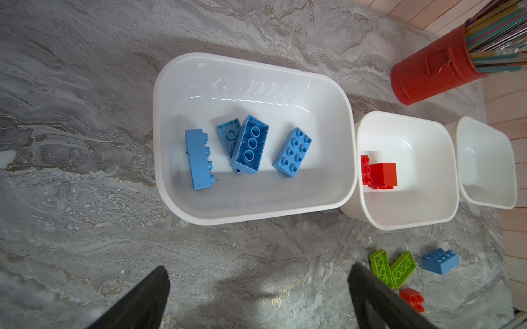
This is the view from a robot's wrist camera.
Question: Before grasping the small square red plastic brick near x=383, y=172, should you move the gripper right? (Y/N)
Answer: Y

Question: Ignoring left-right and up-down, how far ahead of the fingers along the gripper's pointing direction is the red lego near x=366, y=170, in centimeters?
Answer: Estimated 21.1 cm.

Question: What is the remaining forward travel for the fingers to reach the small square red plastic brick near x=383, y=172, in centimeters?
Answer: About 21.1 cm, forward only.

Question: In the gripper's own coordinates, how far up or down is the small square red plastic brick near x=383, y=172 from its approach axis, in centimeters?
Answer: Move the gripper 5.7 cm down.

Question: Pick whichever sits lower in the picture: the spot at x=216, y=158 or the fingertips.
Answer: In the picture, the fingertips appear lower than the spot at x=216, y=158.

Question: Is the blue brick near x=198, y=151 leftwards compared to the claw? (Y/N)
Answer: Y

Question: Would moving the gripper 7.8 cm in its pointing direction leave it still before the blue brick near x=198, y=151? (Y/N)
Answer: Y

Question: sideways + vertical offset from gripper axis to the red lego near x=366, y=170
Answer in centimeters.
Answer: It's 18.1 cm to the right and 5.4 cm down in the gripper's frame.

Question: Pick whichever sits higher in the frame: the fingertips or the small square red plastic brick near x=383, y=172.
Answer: The small square red plastic brick near x=383, y=172 is higher in the frame.

